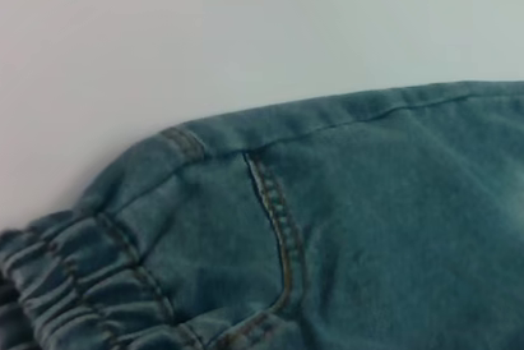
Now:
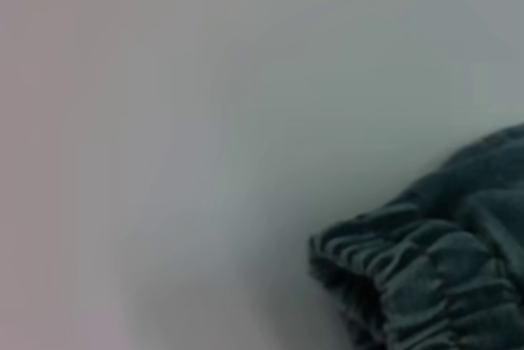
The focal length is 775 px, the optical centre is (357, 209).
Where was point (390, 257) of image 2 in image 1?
[34, 258]
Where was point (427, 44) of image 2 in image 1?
[110, 34]
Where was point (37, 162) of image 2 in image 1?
out of view
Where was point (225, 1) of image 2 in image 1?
out of view
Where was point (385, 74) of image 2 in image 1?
[60, 65]
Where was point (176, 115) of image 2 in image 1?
out of view
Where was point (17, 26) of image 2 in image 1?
out of view
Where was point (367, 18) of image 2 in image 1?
[43, 5]
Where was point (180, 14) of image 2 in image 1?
out of view
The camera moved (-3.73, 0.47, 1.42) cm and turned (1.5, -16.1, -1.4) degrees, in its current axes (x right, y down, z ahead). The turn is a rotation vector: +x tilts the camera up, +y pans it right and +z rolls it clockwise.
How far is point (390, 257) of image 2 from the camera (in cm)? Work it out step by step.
In image 1: (34, 258)
Lens distortion: small
With the camera's turn undone = (34, 258) rotated by (-1.5, 16.1, 1.4) degrees = (267, 270)
Shift in x = 267 - 390 = -123 px
Pixels from centre = 267 - 357 = -90 px
Depth = (focal length × move right - pixels from centre × move ahead) / shift = (775 × (-3.73) - (-90) × 1.42) / (-123) = (-2890.75 - (-127.8)) / (-123) = -2762.95 / (-123) = 22.5 cm
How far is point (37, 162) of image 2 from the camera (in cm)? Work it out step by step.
In image 1: out of view, so can't triangulate
Depth by eye ≈ 24.3 cm
